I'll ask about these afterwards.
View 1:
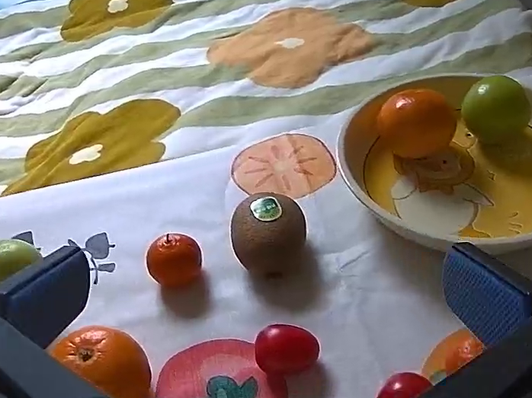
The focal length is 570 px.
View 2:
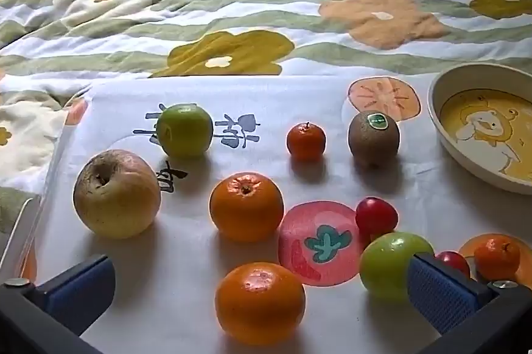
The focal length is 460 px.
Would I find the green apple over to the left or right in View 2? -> right
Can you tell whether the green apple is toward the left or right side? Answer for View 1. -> right
